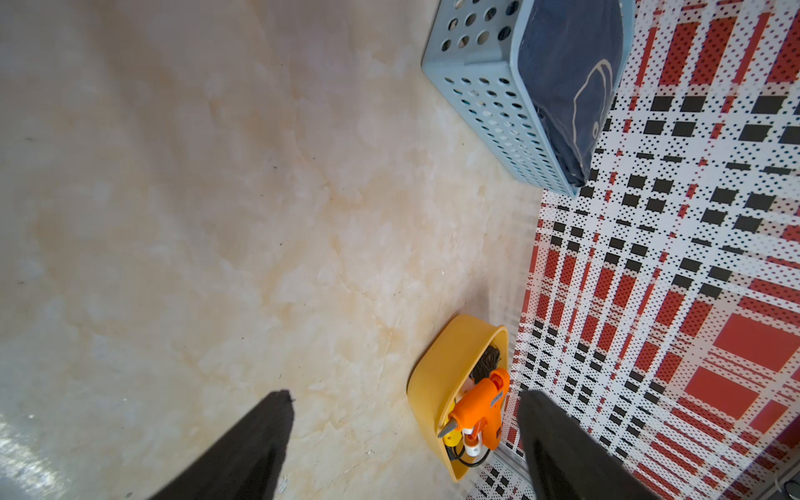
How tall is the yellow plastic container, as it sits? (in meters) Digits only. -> 0.059
